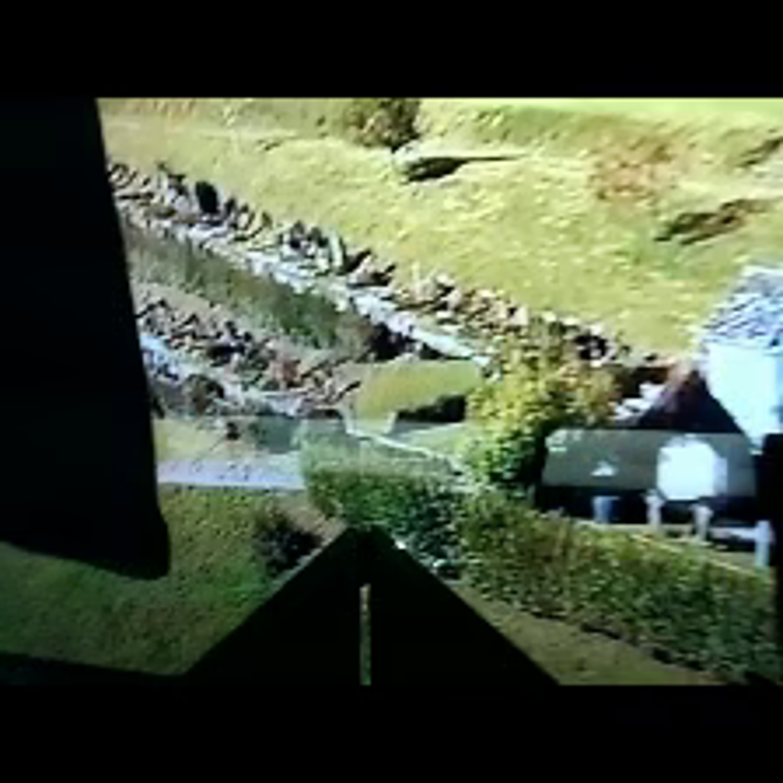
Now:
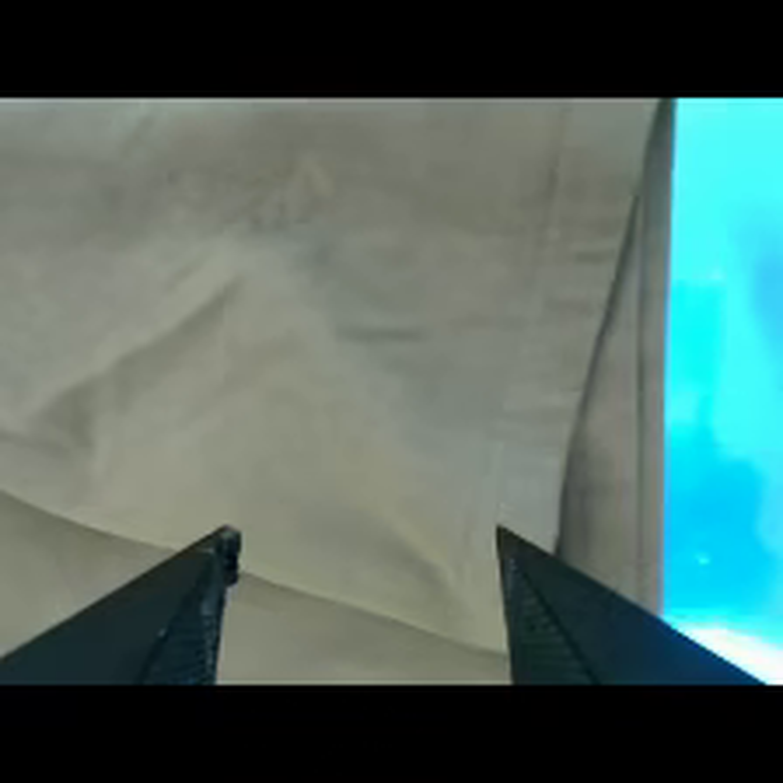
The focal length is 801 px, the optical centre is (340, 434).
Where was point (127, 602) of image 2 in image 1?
on the gripper
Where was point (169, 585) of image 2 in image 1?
on the gripper
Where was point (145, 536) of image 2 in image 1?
out of view
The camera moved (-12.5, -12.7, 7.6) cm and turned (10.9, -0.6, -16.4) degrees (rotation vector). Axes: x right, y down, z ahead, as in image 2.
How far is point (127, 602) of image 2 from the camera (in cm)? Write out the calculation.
Match in image 1: it moves with the camera, so can't triangulate
Depth ≈ 12.2 cm
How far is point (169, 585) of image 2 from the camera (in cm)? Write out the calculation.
Match in image 1: it moves with the camera, so can't triangulate
Depth ≈ 13.0 cm
